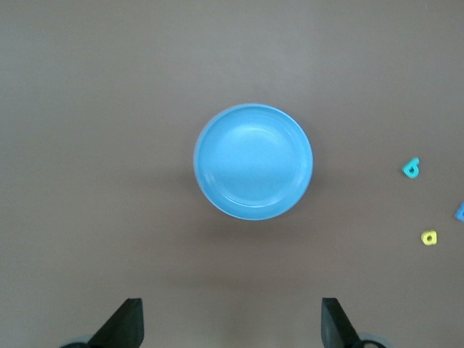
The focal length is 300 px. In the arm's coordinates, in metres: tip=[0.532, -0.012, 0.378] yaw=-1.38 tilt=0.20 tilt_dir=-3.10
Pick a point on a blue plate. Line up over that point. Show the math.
Blue plate: pixel (252, 151)
Going straight down, the gripper lands at: (252, 166)
Offset right in the image ~ 0.001 m
Offset up in the image ~ 0.024 m
Image right, in the arm's axes = (cos(yaw), sin(yaw)) = (cos(-1.38), sin(-1.38)) = (0.190, -0.982)
Image up, in the arm's axes = (-sin(yaw), cos(yaw)) = (0.982, 0.190)
Move = offset right * image right + offset up * image up = 0.001 * (0.190, -0.982) + 0.024 * (0.982, 0.190) = (0.024, 0.004) m
Target = tip + move = (0.532, -0.012) + (0.024, 0.004) = (0.556, -0.008) m
Distance to move = sqrt(0.024**2 + 0.004**2) = 0.024 m
Lined up before moving (within 0.02 m)? 0.024 >= 0.02, so no
